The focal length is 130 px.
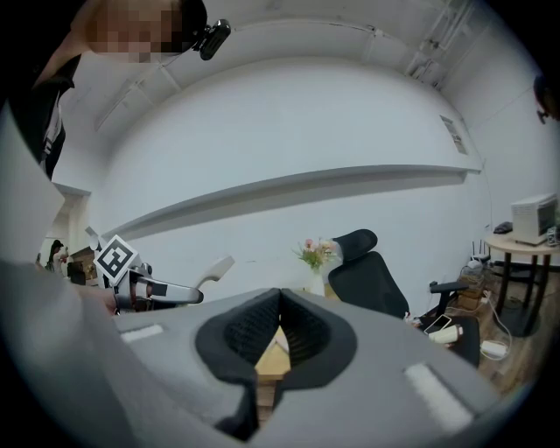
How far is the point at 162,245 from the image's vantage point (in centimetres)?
99.2

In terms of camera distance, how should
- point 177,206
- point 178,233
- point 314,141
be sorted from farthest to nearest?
point 178,233, point 177,206, point 314,141

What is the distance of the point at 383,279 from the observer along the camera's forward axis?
0.745 m

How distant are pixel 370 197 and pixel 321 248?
0.693 meters

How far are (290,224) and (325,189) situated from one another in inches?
14.79

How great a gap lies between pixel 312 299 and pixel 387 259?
3.882ft

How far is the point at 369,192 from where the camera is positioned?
3.076 ft

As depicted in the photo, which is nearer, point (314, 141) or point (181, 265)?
point (314, 141)

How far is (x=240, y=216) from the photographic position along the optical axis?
0.966 meters

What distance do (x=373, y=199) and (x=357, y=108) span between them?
2.655 ft

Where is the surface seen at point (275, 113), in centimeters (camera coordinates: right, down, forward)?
(-4.4, -83.1, 84.1)

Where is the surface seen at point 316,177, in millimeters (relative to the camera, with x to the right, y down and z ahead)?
(253, -323, 904)

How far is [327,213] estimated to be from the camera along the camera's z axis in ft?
3.075

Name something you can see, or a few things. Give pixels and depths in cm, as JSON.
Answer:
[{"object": "handset", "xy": [214, 270], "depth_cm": 23.0}]

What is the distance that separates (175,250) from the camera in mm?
981

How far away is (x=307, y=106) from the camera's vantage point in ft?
2.774

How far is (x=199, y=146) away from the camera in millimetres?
850

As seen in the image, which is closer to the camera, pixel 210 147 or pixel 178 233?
pixel 210 147
